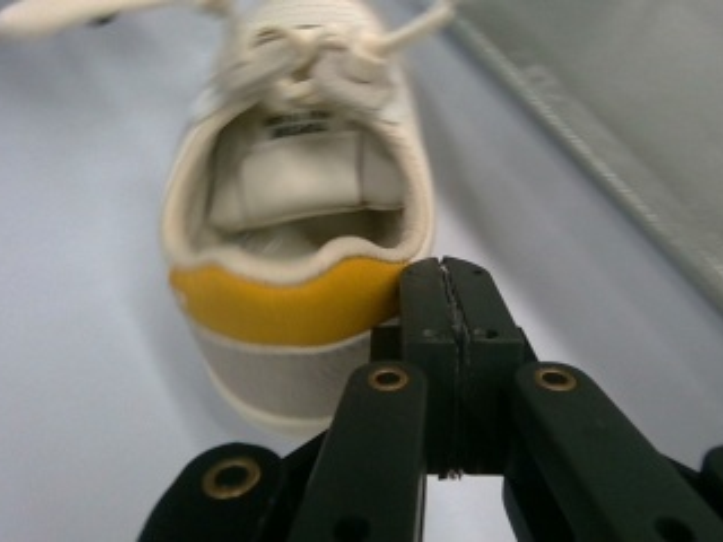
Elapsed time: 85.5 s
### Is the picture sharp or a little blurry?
A little blurry.

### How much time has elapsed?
The elapsed time is 85.5 seconds.

### How far would I have to move to get from the point at (692, 202) to the point seen at (715, 170) in a straight line in cm? No need to be exact. Answer in JSON.
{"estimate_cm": 2}

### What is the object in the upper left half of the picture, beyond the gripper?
It is a shoe with laces.

### The point at (367, 184) or the point seen at (715, 170): which one is nearer the camera? Answer in JSON.
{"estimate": "point at (367, 184)"}

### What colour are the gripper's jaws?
The gripper's jaws are black.

### The point at (692, 202) — depth in cm? No need to be exact. Answer in JSON.
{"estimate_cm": 19}

